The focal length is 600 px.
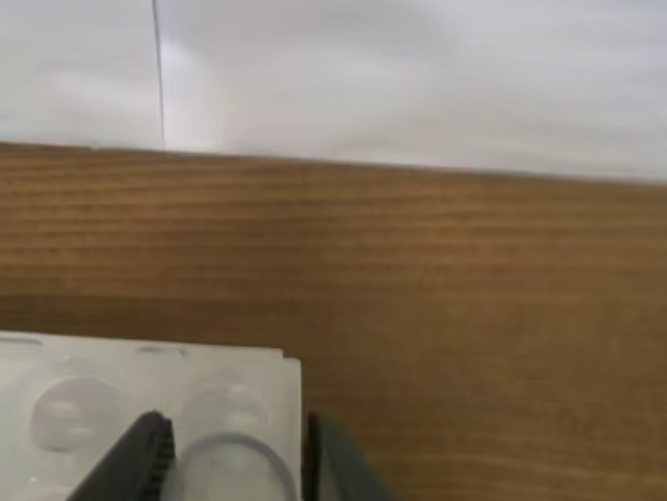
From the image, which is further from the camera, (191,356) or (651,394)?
(651,394)

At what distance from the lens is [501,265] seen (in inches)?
10.53

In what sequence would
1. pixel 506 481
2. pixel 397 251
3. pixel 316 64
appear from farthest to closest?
pixel 397 251
pixel 316 64
pixel 506 481

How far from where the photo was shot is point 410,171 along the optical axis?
29.1 cm

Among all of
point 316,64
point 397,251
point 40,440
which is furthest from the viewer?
point 397,251

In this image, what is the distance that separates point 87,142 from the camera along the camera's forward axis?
0.869 feet

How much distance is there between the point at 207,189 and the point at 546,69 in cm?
14.6

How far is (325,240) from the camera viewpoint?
260mm

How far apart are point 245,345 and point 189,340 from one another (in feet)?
0.071

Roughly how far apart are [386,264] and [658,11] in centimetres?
13.1

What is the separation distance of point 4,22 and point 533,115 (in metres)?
0.218

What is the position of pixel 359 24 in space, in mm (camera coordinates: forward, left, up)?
(226, -9, 84)

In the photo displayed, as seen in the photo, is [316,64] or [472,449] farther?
[316,64]

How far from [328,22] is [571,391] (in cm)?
16.5

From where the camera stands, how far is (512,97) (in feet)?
0.853

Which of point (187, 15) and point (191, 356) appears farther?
point (187, 15)

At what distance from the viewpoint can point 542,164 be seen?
29.4 cm

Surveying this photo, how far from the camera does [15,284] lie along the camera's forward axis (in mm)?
220

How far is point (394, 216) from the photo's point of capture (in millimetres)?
273

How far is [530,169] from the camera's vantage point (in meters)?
0.297

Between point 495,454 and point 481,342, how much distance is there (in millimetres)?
44

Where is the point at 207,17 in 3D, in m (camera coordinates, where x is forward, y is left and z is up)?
(0.218, 0.047, 0.087)

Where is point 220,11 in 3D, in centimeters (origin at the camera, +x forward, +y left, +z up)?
(21.7, 4.2, 8.8)
